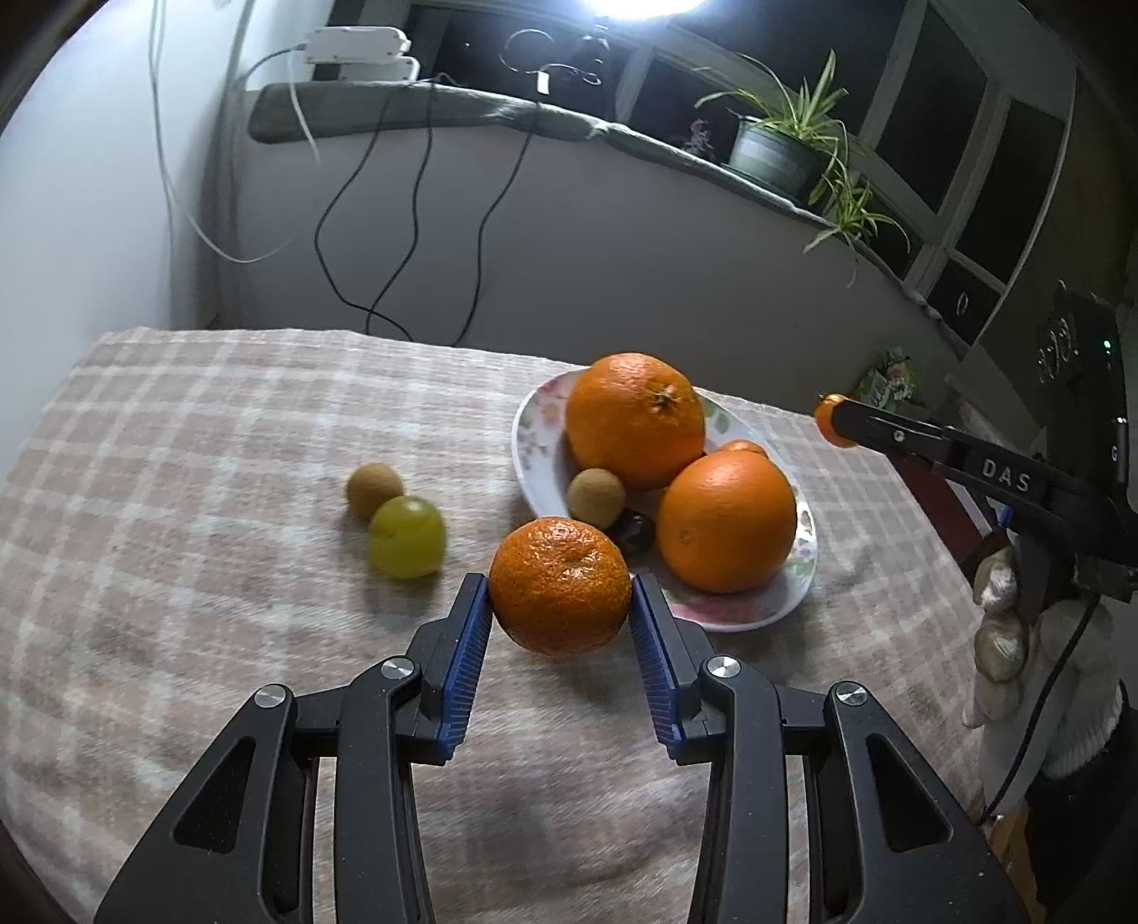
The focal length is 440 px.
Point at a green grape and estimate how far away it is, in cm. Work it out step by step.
Pixel: (409, 534)
Edge pixels: (406, 496), (408, 578)
Size in the image = sqrt((408 - 406)^2 + (578 - 496)^2) = 82 px
True size ≈ 3.2 cm
Distance = focal length * true size / size in the image = 440 * 3.2 / 82 = 17.2 cm
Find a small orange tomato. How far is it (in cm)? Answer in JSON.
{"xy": [823, 415], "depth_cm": 19.0}
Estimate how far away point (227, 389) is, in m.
0.21
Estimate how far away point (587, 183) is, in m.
0.46
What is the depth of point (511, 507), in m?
0.22
